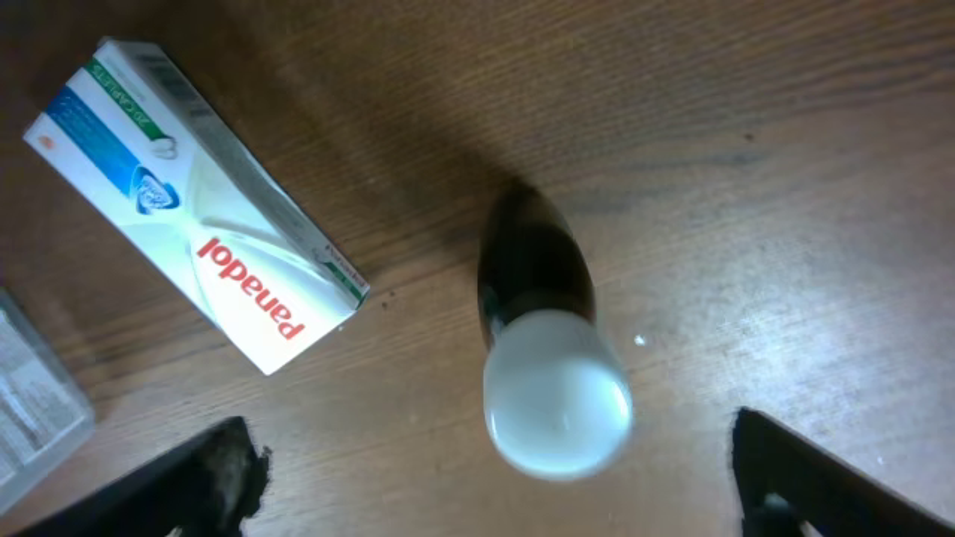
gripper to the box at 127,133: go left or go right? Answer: Left.
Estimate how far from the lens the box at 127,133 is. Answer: 16.5 centimeters.
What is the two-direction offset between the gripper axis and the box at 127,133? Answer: 11.9 centimeters left; 4.4 centimeters up.
